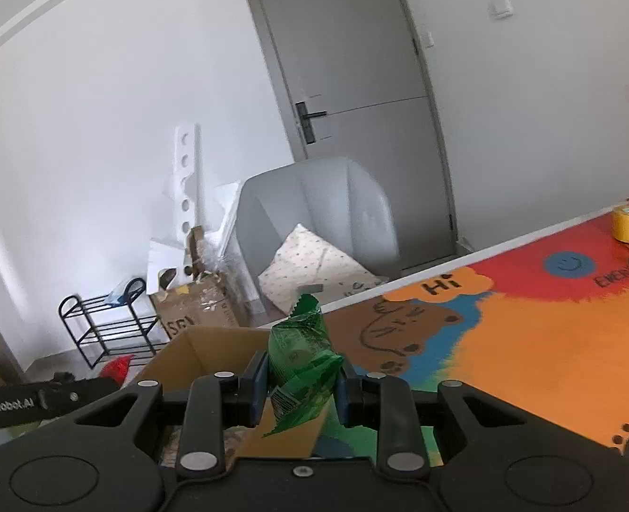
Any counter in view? yes
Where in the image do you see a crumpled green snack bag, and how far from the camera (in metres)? column 300, row 360, 0.129 m
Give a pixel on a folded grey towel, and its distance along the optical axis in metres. This image doesn't seem to have a folded grey towel in it.
